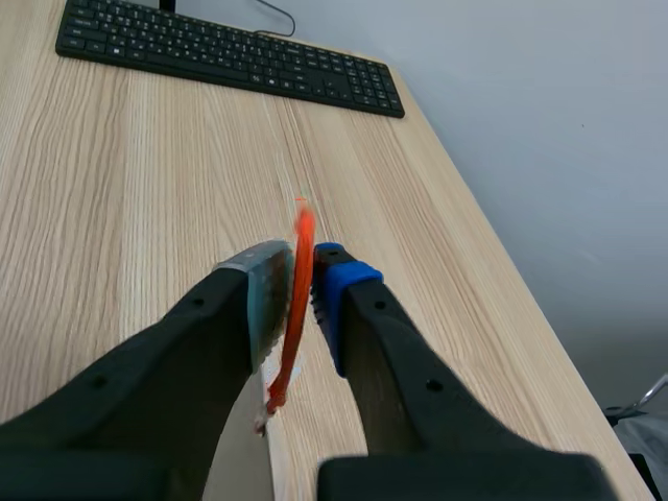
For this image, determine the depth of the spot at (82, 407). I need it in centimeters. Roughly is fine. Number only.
6
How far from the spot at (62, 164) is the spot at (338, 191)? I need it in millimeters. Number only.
248
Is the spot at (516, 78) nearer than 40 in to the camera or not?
Yes.
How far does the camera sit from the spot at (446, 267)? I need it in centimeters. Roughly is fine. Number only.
42
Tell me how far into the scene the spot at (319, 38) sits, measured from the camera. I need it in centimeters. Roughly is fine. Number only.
69
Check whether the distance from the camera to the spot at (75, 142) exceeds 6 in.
Yes.
